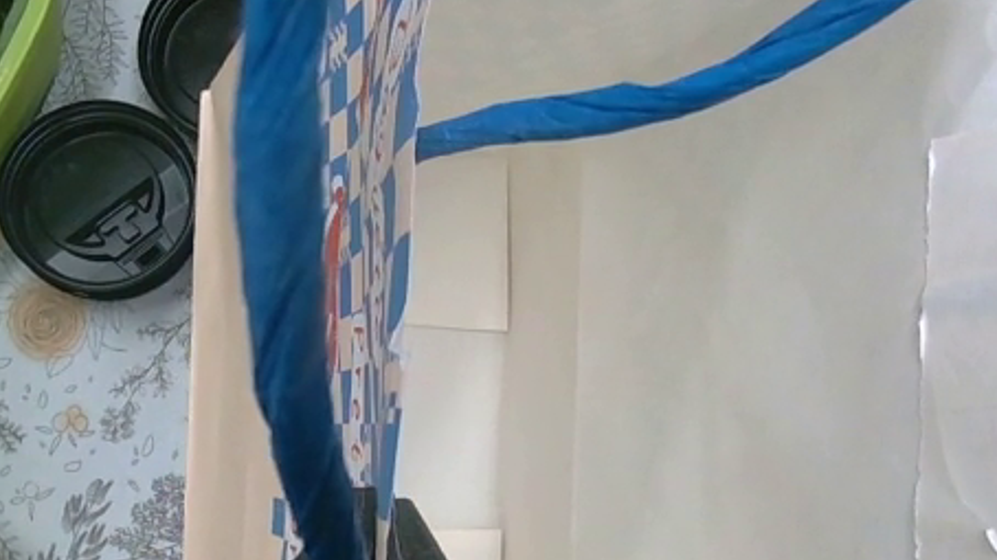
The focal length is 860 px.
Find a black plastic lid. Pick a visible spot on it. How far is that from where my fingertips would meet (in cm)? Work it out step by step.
Where the fingertips would meet: at (379, 514), depth ≈ 14.9 cm
Black plastic lid: at (93, 194), depth ≈ 40.5 cm
Forward = object depth − fingertip depth = 40.5 − 14.9 = 25.6 cm
Right of the fingertips ≈ -13.7 cm
Down from the fingertips ≈ -12.0 cm
Distance = √(forward² + right² + down²) = √(25.6² + (-13.7)² + (-12.0)²) = 31.4 cm
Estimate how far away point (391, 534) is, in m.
0.120
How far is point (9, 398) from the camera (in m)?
0.428
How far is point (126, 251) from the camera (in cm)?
40.4
